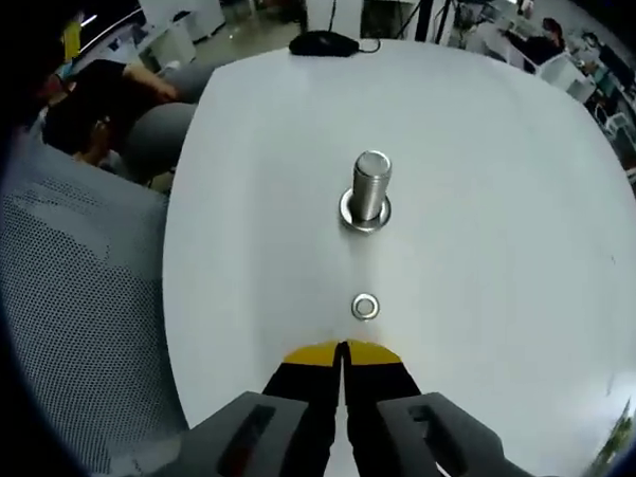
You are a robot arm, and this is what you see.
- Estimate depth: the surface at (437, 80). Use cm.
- Maybe 22.6cm.
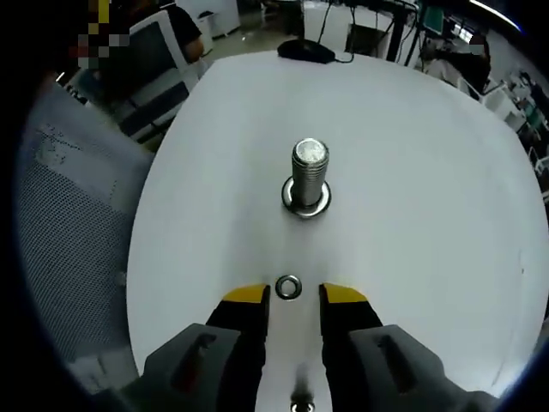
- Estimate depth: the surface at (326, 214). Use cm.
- Maybe 14.5cm.
